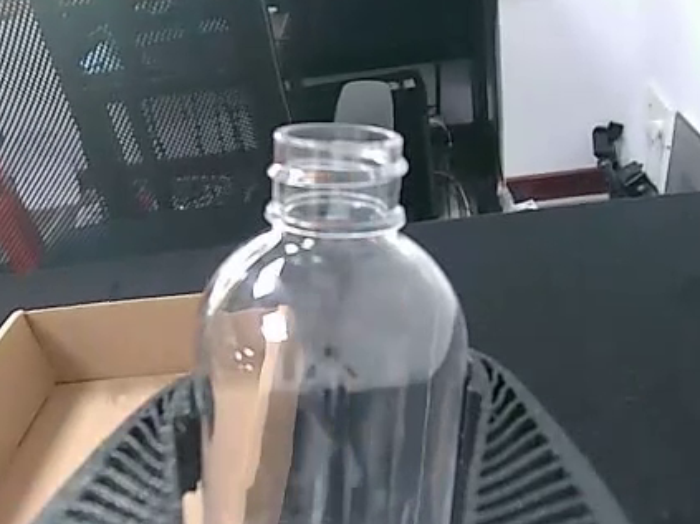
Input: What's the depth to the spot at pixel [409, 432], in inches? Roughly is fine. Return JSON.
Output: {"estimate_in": 4}
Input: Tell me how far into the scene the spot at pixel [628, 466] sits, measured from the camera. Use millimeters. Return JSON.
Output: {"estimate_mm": 309}
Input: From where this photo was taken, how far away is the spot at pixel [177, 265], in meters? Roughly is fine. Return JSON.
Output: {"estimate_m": 0.52}
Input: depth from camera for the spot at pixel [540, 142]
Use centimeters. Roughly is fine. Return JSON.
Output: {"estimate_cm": 178}
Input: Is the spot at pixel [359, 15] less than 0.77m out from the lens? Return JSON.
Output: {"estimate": false}
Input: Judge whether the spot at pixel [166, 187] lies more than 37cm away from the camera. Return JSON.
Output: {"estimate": true}
